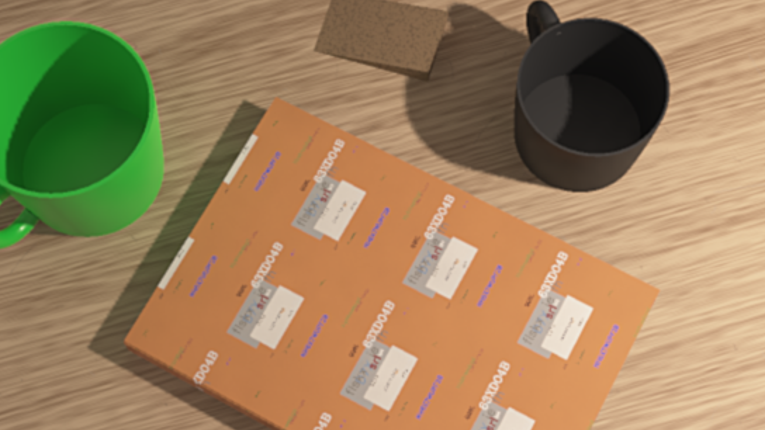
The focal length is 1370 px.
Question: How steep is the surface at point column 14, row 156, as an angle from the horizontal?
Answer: 84°

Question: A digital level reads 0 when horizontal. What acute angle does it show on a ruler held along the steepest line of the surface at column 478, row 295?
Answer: 0°

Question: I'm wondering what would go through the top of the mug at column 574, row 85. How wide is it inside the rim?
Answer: 0.078 metres

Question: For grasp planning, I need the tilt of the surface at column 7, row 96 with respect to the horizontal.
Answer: 84°

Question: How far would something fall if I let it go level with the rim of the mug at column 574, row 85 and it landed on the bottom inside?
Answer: 0.060 metres

